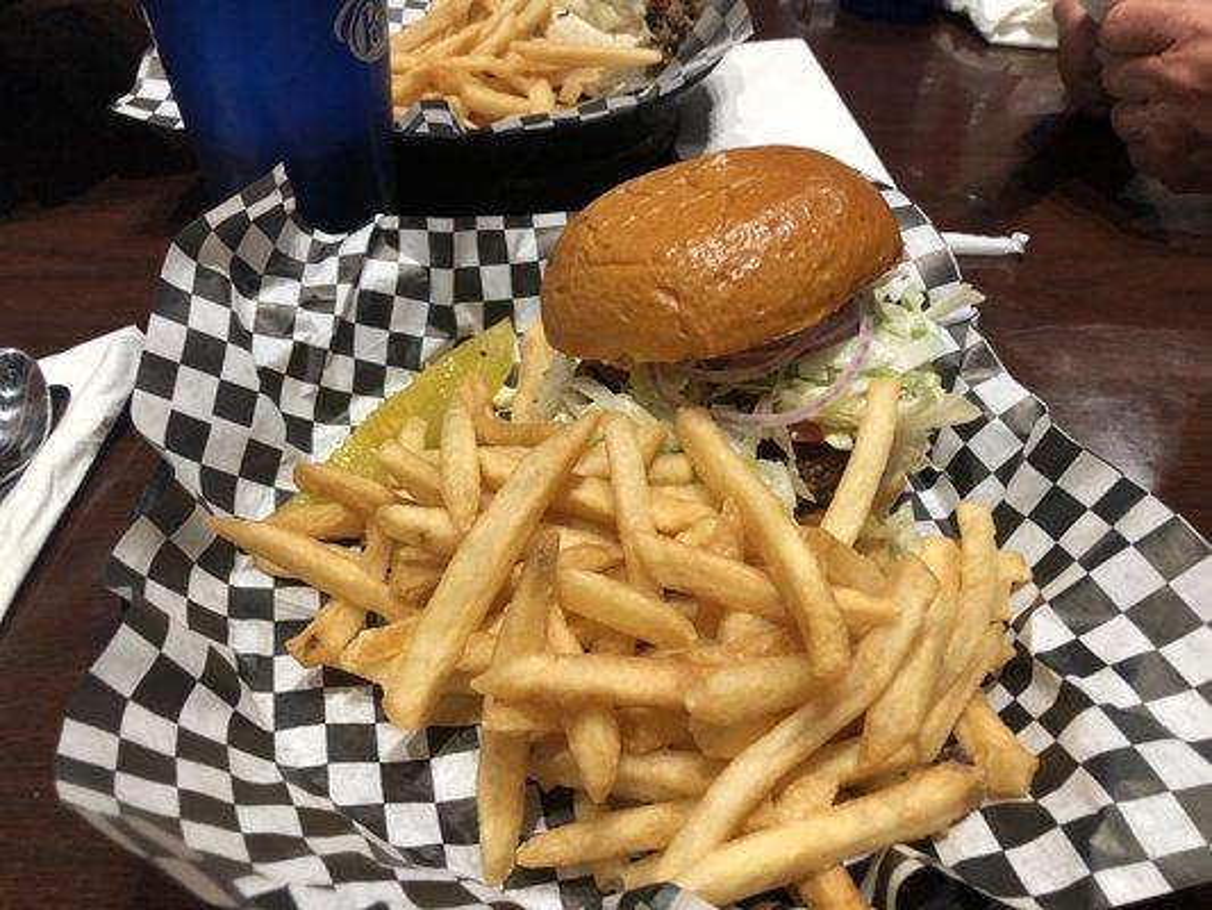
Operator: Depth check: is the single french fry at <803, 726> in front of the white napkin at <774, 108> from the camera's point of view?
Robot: yes
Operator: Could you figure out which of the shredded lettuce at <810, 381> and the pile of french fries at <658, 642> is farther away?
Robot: shredded lettuce
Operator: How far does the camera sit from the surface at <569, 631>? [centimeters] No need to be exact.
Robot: 37
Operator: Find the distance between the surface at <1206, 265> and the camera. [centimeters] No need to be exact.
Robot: 56
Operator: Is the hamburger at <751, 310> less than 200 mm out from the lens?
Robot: no
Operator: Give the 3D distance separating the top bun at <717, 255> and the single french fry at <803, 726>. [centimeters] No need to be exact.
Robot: 13
